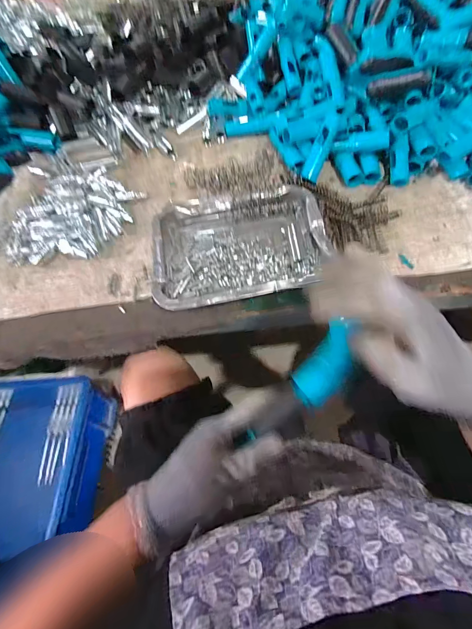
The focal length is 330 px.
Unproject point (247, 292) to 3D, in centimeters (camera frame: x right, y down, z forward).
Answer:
(1.7, -3.5, 44.0)

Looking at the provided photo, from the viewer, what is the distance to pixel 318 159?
1.698 feet

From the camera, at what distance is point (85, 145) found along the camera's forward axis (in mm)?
621

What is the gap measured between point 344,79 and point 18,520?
3.211ft

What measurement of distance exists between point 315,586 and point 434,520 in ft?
0.341

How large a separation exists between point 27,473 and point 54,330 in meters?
0.361

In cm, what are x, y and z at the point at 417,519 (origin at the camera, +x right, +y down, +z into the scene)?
(13.6, 14.7, 26.8)

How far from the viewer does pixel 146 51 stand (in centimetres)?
58.6

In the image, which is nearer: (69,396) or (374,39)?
(374,39)

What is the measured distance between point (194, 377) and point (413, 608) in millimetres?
406

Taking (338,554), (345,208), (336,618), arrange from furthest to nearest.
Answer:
1. (345,208)
2. (338,554)
3. (336,618)

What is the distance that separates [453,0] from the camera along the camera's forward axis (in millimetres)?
528

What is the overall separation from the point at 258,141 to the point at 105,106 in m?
0.317

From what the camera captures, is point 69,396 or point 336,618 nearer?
point 336,618

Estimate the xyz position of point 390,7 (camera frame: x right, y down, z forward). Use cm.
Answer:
(29.0, -57.4, 51.7)

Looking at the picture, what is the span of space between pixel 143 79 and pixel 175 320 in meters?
0.522

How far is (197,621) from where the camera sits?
0.781ft

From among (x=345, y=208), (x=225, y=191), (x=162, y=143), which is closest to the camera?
(x=345, y=208)

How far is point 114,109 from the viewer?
0.597m

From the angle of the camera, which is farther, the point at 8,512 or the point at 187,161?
the point at 8,512

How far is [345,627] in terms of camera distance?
0.704ft

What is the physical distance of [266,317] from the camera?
0.459 meters

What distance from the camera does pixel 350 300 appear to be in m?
0.253
